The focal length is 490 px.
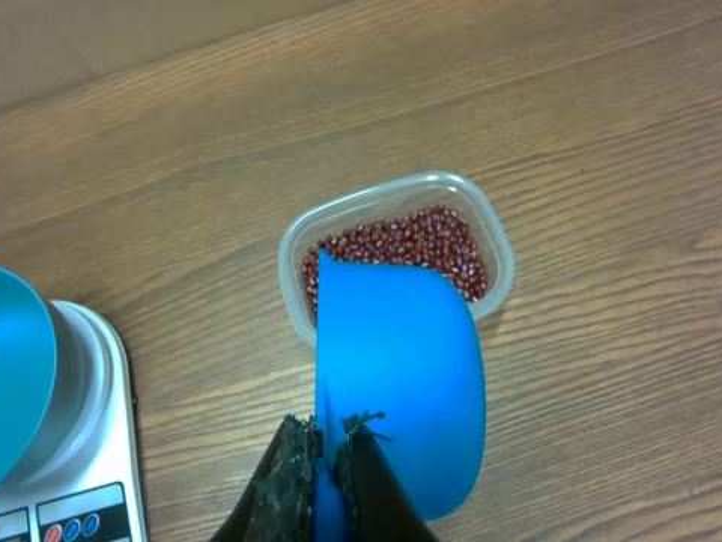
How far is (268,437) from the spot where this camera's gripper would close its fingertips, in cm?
30.5

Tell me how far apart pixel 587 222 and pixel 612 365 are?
121mm

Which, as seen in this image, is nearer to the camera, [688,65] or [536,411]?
[536,411]

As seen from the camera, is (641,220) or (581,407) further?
(641,220)

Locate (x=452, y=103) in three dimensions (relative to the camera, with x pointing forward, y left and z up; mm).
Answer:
(475, -88, 163)

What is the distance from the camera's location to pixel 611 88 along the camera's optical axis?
46.9 cm

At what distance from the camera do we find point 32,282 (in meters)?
0.437

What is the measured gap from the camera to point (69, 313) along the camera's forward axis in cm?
38.3

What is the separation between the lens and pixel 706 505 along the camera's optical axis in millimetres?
343

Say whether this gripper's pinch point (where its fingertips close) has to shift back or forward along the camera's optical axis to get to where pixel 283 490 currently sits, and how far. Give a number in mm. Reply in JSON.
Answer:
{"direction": "back", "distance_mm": 31}

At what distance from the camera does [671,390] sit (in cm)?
37.0

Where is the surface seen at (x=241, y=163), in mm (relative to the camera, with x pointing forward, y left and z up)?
(467, 116, 104)

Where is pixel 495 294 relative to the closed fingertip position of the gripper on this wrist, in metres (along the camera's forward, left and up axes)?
(0.239, -0.095, 0.019)

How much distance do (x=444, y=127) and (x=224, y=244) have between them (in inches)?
9.20

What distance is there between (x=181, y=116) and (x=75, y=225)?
5.91 inches

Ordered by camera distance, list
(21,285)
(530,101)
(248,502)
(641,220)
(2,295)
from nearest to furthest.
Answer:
1. (248,502)
2. (21,285)
3. (2,295)
4. (641,220)
5. (530,101)

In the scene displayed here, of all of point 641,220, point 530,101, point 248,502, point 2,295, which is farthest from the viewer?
point 530,101

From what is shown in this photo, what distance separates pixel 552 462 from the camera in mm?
358

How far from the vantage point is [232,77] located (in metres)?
0.506

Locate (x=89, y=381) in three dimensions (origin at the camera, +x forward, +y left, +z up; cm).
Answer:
(35.8, 20.5, -8.3)

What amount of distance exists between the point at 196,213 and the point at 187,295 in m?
0.082

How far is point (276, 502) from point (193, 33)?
0.557 meters

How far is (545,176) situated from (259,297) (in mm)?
274

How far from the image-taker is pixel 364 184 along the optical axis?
1.475 ft

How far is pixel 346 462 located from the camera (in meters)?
0.075

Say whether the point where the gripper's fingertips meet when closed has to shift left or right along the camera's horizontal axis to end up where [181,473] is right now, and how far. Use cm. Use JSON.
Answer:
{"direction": "left", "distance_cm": 13.5}

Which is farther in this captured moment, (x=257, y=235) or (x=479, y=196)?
(x=257, y=235)
